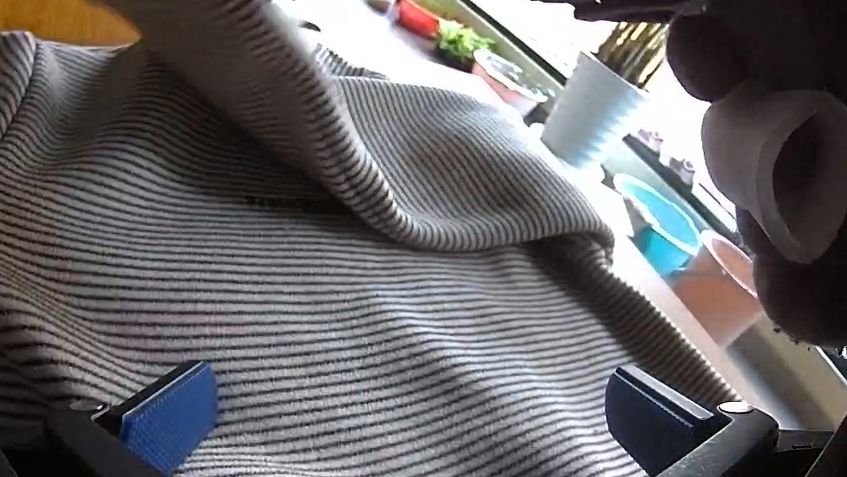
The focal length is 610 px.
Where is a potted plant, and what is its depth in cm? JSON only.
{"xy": [603, 98], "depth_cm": 192.7}
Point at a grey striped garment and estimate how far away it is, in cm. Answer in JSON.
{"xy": [164, 194], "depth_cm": 18.7}
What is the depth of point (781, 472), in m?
0.08
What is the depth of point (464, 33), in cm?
268.8
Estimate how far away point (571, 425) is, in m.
0.18
